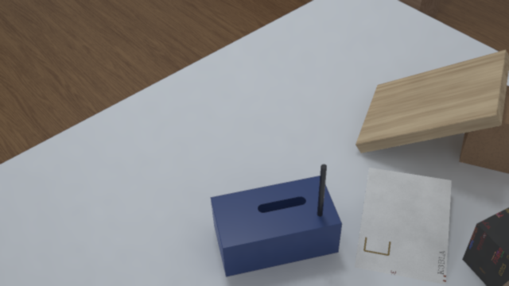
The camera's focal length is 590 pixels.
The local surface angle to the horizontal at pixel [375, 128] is 33°.
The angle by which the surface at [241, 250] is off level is 90°.
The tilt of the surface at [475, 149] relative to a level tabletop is 90°.
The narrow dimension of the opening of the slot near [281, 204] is 9 millimetres.
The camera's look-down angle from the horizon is 46°.
